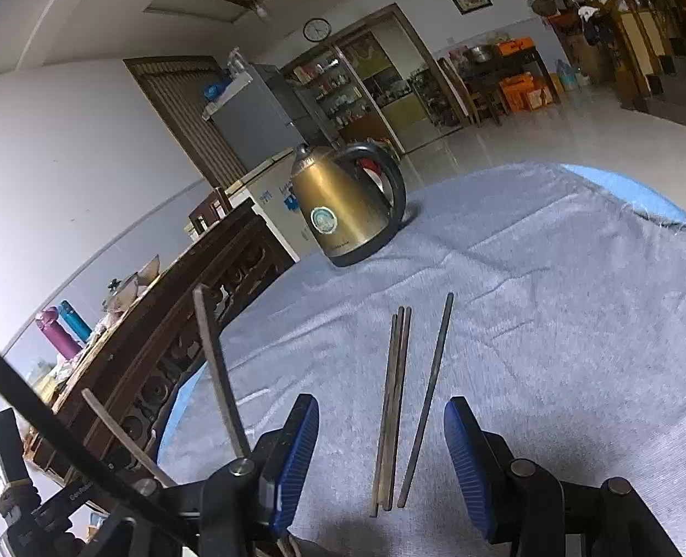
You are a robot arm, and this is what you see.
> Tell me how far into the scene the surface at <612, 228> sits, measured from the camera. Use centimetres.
29.1 cm
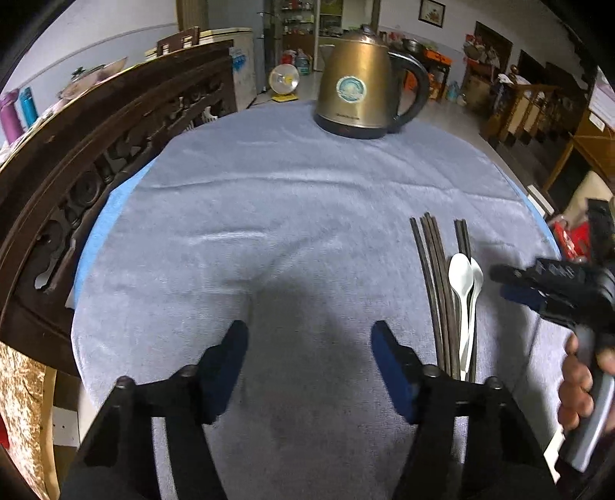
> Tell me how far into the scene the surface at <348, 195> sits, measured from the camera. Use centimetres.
30.3 cm
